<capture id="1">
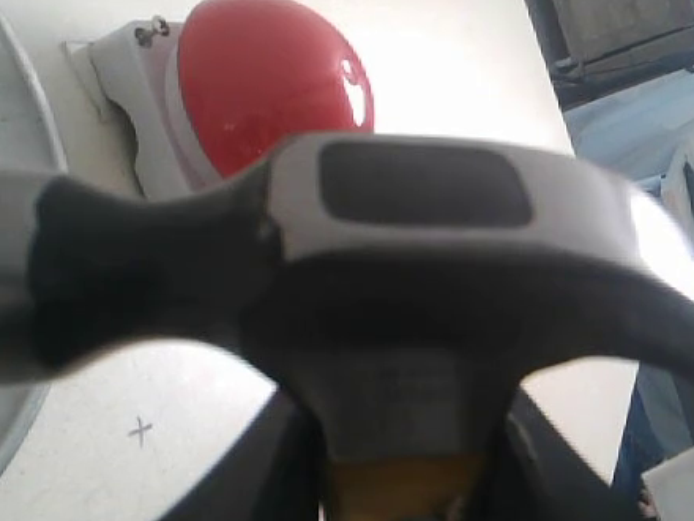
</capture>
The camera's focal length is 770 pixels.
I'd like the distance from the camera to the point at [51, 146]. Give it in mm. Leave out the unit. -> 235
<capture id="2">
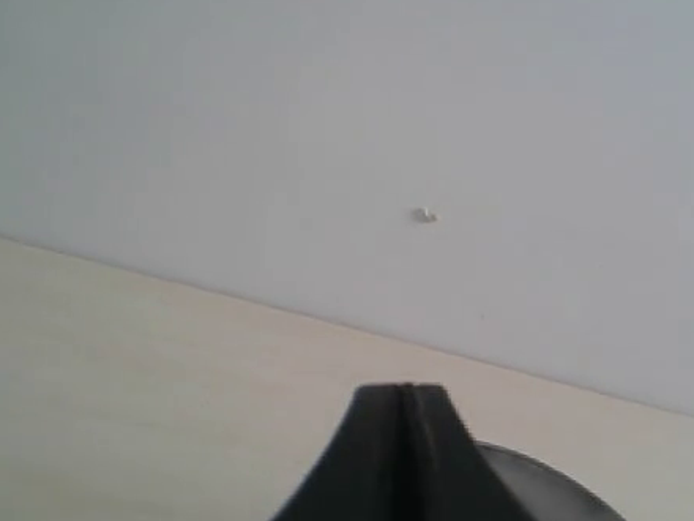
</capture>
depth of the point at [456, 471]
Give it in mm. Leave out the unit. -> 89
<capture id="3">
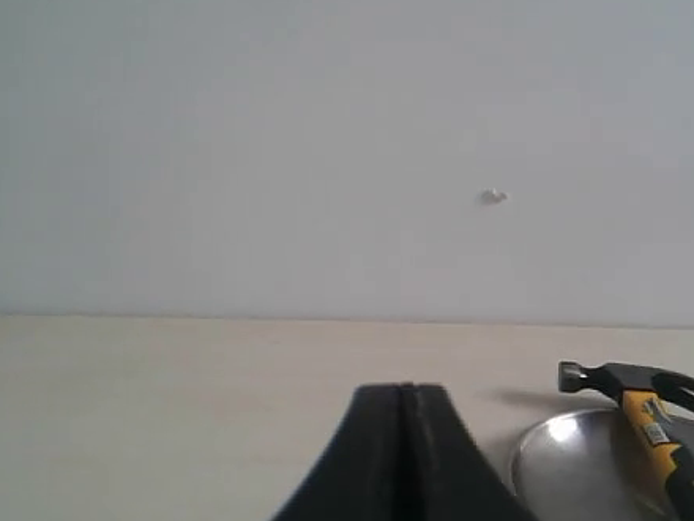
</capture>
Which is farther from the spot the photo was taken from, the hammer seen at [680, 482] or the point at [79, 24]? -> point at [79, 24]
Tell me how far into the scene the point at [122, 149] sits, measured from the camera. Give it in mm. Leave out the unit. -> 656
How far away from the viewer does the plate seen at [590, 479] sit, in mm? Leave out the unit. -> 498
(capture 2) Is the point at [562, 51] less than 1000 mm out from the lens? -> yes
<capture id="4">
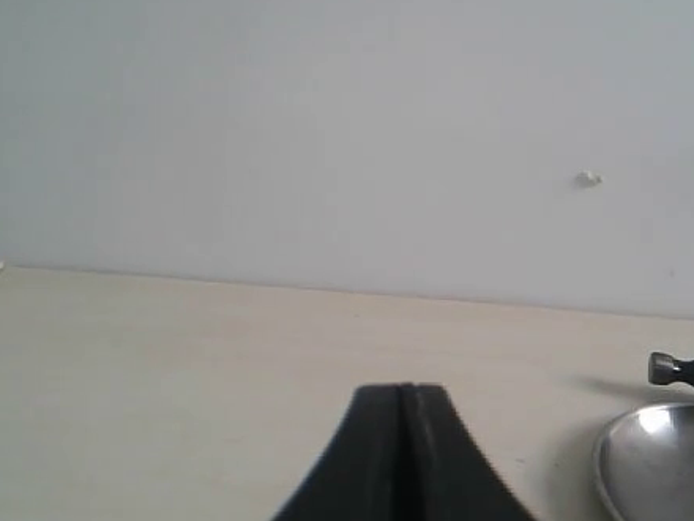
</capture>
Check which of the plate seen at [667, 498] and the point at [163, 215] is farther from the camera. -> point at [163, 215]
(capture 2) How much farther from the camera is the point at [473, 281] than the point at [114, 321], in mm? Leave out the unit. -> 100
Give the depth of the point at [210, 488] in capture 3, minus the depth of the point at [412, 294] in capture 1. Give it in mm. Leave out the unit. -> 420
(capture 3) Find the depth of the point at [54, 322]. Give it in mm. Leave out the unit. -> 699
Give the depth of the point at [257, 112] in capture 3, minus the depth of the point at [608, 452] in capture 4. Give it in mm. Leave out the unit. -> 158
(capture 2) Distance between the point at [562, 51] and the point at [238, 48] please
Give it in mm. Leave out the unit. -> 260
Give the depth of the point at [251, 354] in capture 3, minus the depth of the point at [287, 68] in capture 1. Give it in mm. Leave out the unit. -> 385
